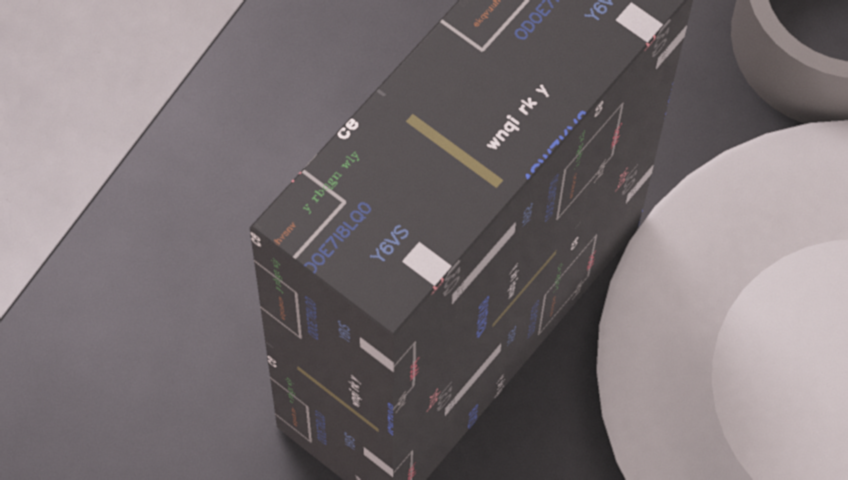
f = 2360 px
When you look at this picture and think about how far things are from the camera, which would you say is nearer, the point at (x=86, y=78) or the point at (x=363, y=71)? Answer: point at (x=363, y=71)
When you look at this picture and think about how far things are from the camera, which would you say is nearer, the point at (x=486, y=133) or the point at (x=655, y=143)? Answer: point at (x=486, y=133)
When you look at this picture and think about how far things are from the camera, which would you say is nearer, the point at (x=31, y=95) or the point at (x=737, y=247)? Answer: point at (x=737, y=247)
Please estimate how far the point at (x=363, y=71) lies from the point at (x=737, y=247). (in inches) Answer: 7.0
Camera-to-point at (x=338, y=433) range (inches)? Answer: 35.3
